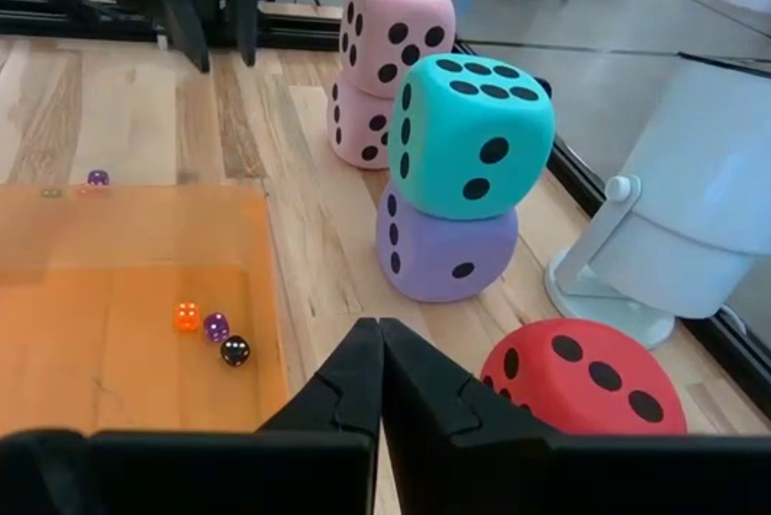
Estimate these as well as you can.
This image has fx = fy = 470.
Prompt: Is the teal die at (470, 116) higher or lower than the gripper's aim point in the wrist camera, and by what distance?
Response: Up by 1.4 inches.

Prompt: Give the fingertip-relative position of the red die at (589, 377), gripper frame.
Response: Right by 4.7 inches, down by 3.4 inches and forward by 4.2 inches.

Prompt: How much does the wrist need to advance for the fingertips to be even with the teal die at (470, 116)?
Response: Approx. 6.8 inches.

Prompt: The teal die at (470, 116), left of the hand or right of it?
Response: Right.

